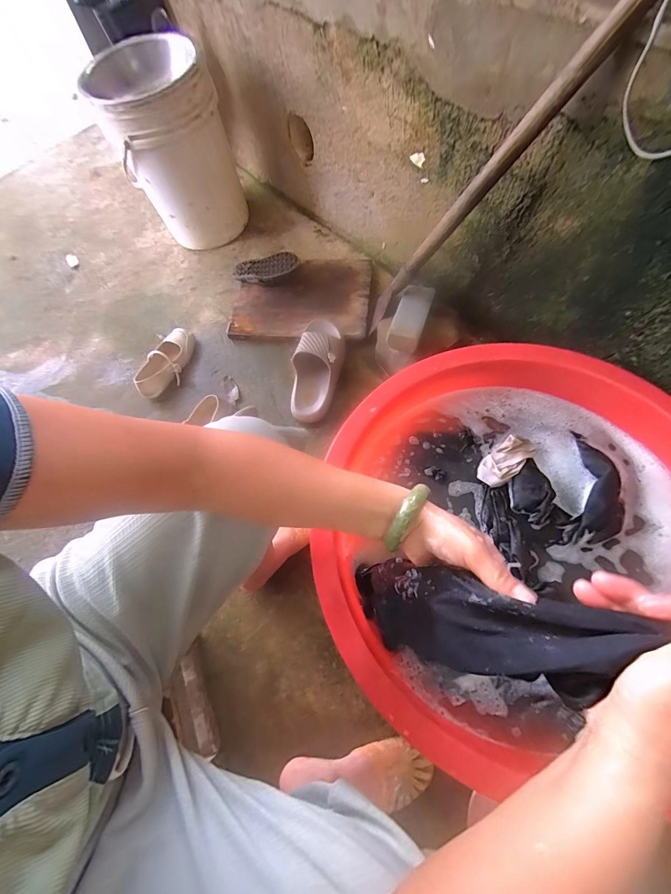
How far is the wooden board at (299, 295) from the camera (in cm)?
94.2
